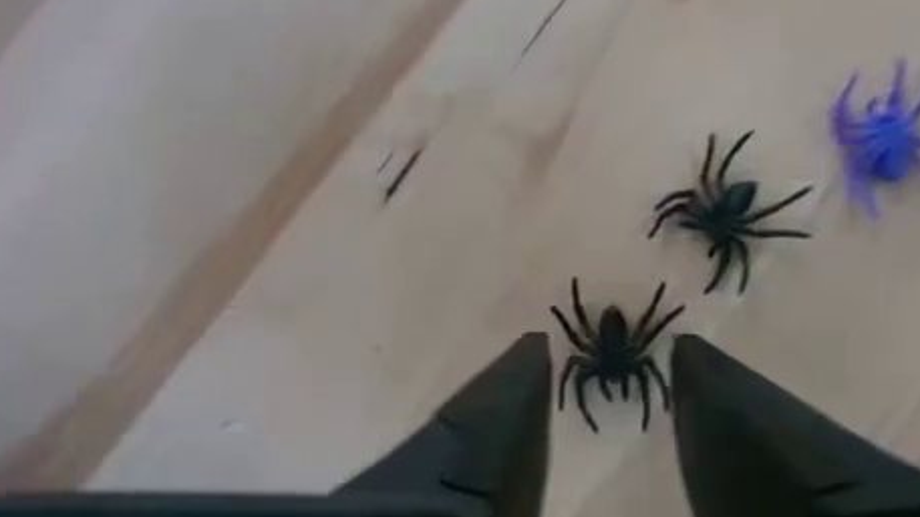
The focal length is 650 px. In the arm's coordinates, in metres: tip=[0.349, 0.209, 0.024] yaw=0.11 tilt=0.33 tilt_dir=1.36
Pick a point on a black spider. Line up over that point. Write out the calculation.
Black spider: at (612, 349)
Going straight down, the gripper lands at: (589, 338)
Gap right in the image ≈ 0.005 m
Gap up in the image ≈ -0.003 m
Image right, in the arm's axes = (cos(yaw), sin(yaw)) = (cos(0.11), sin(0.11)) = (0.994, 0.110)
Image up, in the arm's axes = (-sin(yaw), cos(yaw)) = (-0.110, 0.994)
Move = gap right * image right + gap up * image up = 0.005 * (0.994, 0.110) + (-0.003) * (-0.110, 0.994) = (0.005, -0.002) m
Target = tip + move = (0.349, 0.209) + (0.005, -0.002) = (0.354, 0.207) m
Distance to move = sqrt(0.005^2 + (-0.002)^2) = 0.005 m
Already lined up (within 0.02 m)? 0.005 < 0.02, so yes
